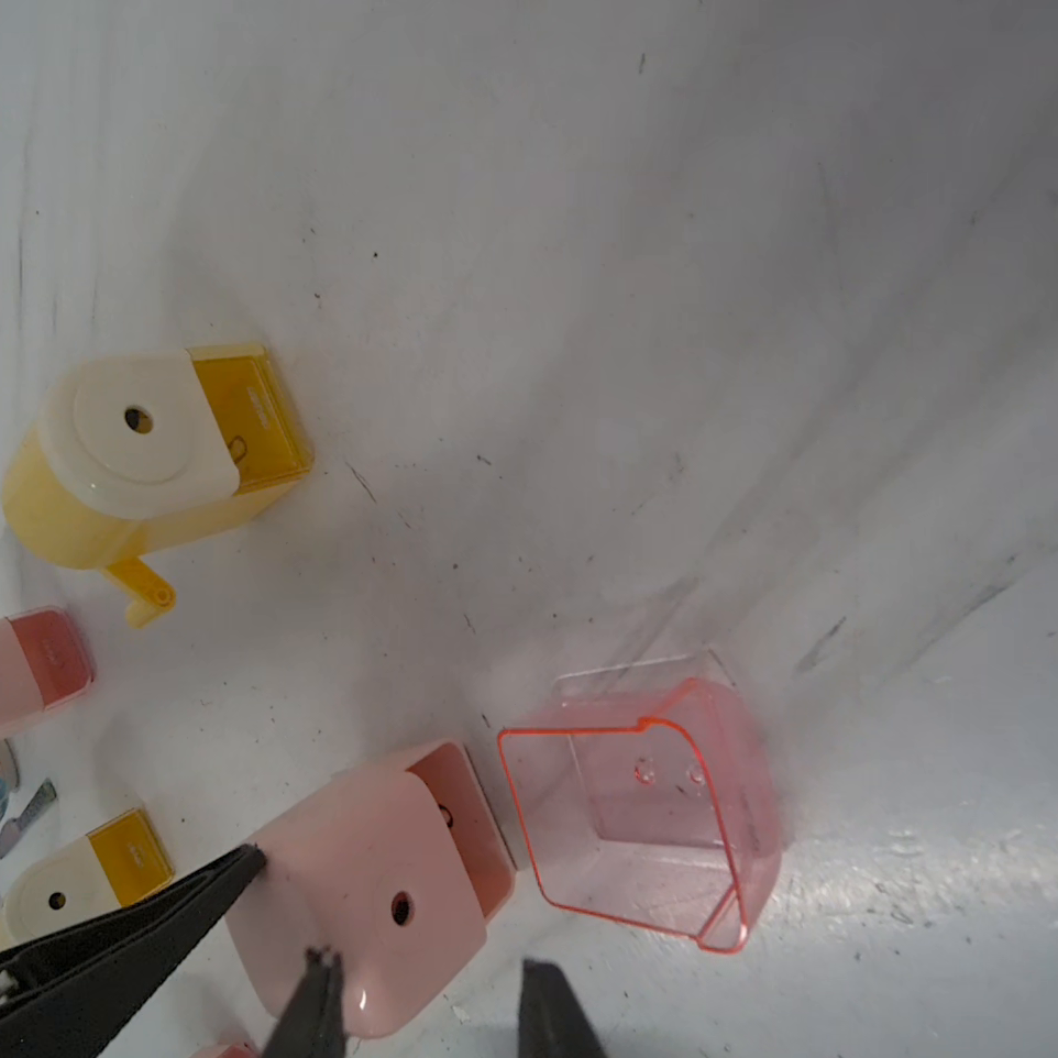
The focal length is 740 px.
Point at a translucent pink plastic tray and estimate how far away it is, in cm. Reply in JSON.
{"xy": [631, 766], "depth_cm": 21.5}
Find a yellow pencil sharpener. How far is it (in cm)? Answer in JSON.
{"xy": [163, 450], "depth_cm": 22.4}
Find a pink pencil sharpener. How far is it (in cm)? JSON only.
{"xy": [1, 670], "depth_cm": 41.2}
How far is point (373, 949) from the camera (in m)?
0.206
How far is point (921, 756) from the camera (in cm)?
16.4
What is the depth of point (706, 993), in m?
0.218
